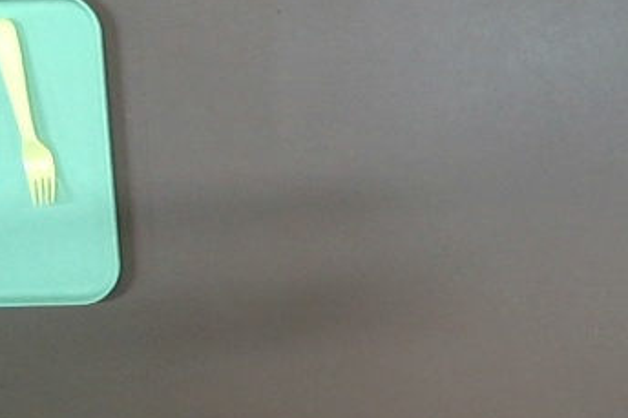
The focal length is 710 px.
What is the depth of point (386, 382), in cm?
63.4
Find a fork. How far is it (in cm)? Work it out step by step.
Position in the image: (4, 39)
Opposite edges: (2, 19), (48, 203)
Size in the image = sqrt((48 - 2)^2 + (203 - 19)^2) = 190 px
Real size ≈ 15.8 cm
Distance = focal length * real size / size in the image = 710 * 15.8 / 190 = 59.0 cm
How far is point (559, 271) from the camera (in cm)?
62.0
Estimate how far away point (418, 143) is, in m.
0.605
